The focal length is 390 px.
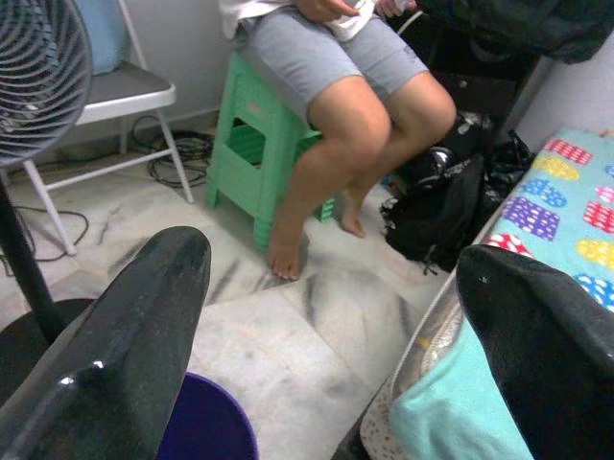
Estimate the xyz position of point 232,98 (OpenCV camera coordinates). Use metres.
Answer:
(-0.214, -0.380, 1.090)

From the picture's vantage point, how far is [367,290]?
119.1cm

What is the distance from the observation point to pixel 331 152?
0.856 metres

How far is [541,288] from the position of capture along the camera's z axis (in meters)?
0.073

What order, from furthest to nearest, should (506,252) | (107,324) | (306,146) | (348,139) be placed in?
(306,146)
(348,139)
(506,252)
(107,324)

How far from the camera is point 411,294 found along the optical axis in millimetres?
1214

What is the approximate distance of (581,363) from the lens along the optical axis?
0.061m

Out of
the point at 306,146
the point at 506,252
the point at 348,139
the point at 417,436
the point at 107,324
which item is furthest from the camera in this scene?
the point at 306,146

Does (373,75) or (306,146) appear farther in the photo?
(306,146)

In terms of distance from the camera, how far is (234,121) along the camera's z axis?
1.151 metres

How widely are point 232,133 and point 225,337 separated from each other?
1.952ft

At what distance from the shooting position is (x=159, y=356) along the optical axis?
0.070 meters

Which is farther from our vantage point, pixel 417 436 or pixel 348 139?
pixel 348 139

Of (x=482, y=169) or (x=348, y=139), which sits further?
(x=482, y=169)

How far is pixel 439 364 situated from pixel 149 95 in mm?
946

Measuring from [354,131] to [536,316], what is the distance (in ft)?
2.559

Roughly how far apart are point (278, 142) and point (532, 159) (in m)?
0.768

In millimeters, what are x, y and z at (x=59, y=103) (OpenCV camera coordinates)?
(-301, -159, 468)

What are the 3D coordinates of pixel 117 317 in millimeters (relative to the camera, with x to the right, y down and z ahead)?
(-30, 13, 62)

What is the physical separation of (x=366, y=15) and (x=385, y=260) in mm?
729

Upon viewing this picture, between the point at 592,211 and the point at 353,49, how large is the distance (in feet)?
2.221

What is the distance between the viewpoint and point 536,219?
809 mm

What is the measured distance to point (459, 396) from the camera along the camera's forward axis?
1.475ft
